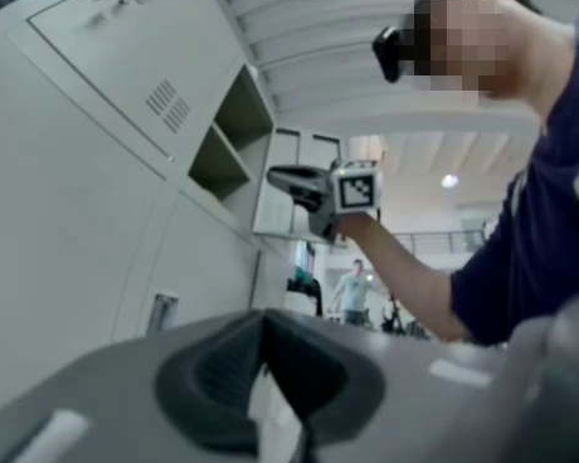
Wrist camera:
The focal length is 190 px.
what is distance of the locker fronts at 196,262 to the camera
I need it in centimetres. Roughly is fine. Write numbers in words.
twenty-eight centimetres
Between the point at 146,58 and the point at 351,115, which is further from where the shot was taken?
the point at 351,115
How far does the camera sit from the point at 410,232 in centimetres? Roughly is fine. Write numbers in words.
five hundred seventeen centimetres
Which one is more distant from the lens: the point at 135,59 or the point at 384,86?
the point at 384,86
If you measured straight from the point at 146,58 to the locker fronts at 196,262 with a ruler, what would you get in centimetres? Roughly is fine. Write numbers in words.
thirty-two centimetres
